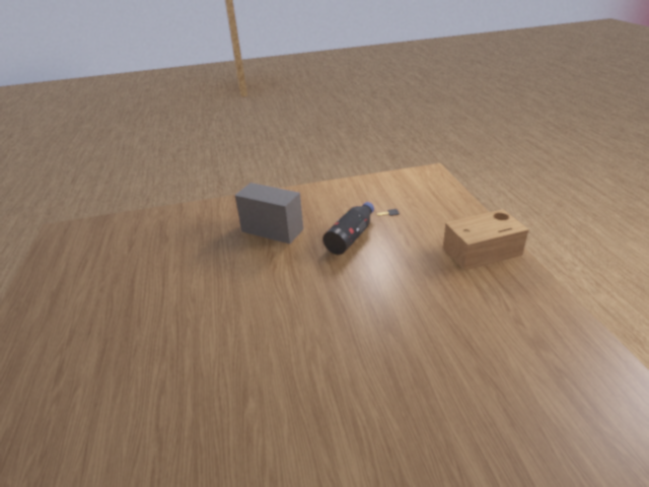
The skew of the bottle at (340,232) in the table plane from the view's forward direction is 33°.
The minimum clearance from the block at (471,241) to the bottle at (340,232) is 168 millimetres.
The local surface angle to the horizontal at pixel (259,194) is 1°.
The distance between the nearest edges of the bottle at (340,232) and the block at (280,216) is 82 millimetres.
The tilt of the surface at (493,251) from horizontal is 90°.
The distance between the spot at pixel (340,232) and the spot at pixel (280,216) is 141 millimetres.
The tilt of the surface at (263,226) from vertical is 0°.
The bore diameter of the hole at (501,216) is 33 millimetres.
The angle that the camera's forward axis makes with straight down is 55°.
